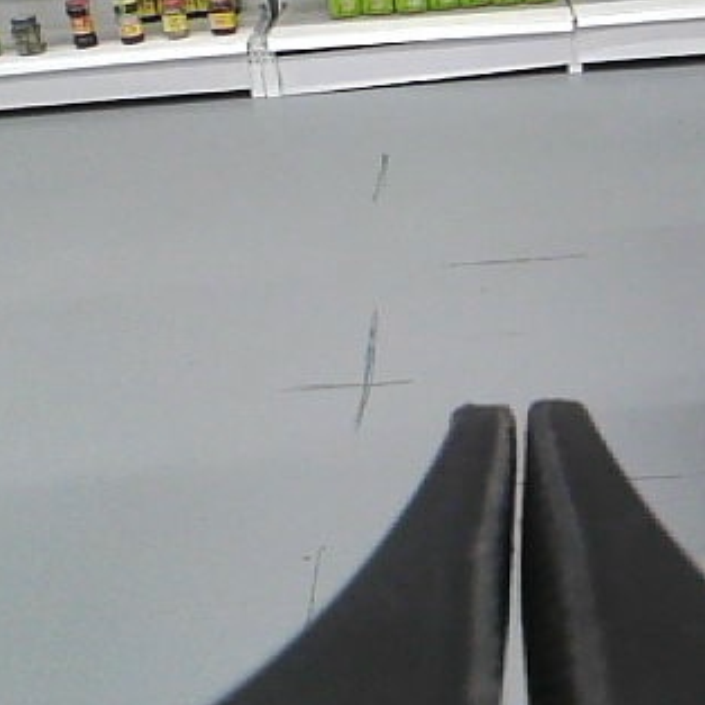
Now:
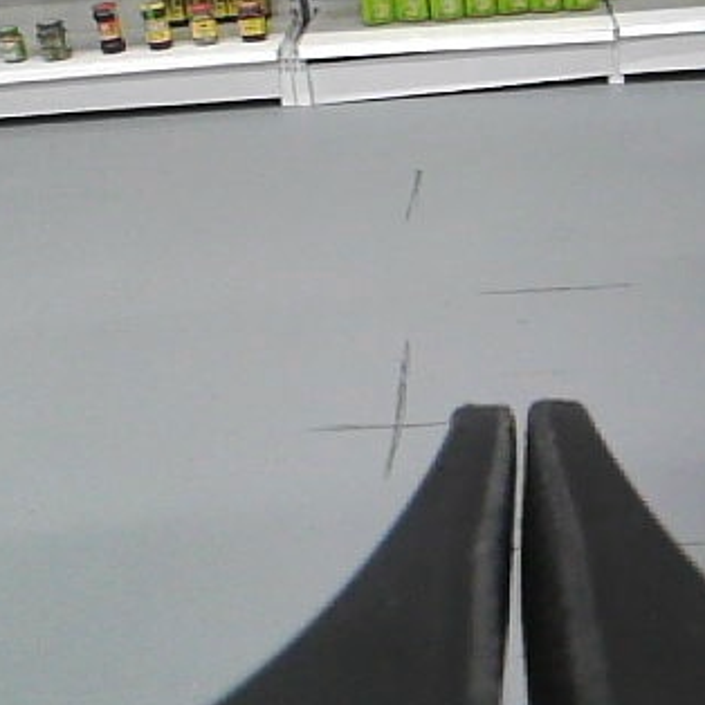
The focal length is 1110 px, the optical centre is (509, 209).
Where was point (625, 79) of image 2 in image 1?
[583, 68]
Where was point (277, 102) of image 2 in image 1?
[247, 93]
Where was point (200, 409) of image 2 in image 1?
[180, 373]
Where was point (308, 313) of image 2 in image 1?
[281, 286]
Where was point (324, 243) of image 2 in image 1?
[295, 223]
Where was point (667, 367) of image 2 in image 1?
[620, 327]
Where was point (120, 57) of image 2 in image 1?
[93, 51]
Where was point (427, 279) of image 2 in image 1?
[394, 253]
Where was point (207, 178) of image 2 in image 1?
[181, 165]
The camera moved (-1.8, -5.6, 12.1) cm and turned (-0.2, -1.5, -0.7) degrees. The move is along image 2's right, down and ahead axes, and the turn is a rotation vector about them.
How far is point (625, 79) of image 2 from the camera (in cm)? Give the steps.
Same point in image 1: (583, 68)
Lens distortion: small
Corrected for the turn = (583, 68) rotated by (0.2, 1.5, 0.7) degrees = (614, 65)
Disparity in y = 65 - 79 = -14 px
Pixels from centre = 65 - 209 = -144 px
Depth = (focal length * move down - pixels from centre * move ahead) / disparity = (1110 * (-5.6) - (-144) * 12.1) / (-14) = (-6216 - (-1742.4)) / (-14) = -4473.6 / (-14) = 319.5 cm
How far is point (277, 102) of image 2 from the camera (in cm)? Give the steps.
Same point in image 1: (247, 93)
Lens distortion: small
Corrected for the turn = (247, 93) rotated by (0.2, 1.5, 0.7) degrees = (279, 87)
Disparity in y = 87 - 102 = -15 px
Pixels from centre = 87 - 209 = -122 px
Depth = (focal length * move down - pixels from centre * move ahead) / disparity = (1110 * (-5.6) - (-122) * 12.1) / (-15) = (-6216 - (-1476.2)) / (-15) = -4739.8 / (-15) = 316.0 cm
